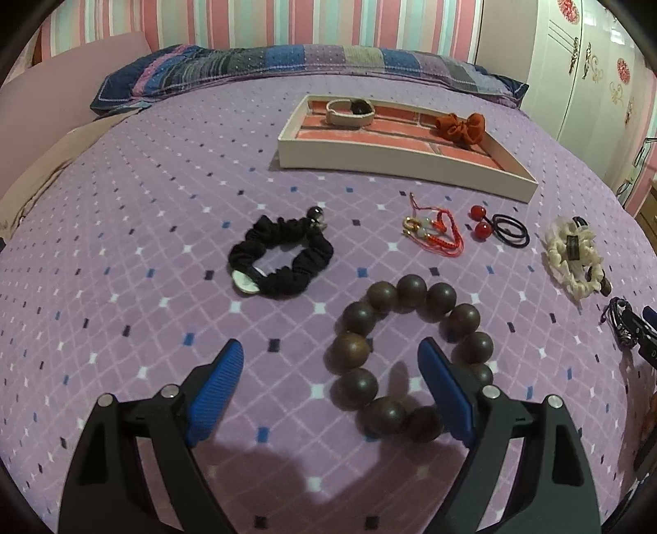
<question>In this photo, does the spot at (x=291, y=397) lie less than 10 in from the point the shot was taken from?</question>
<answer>yes</answer>
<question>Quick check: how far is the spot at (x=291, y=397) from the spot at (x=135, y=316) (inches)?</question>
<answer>4.8</answer>
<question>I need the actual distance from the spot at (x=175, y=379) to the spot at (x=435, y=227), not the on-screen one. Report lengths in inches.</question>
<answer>8.5</answer>
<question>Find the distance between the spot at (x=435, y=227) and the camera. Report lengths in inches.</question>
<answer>7.6</answer>
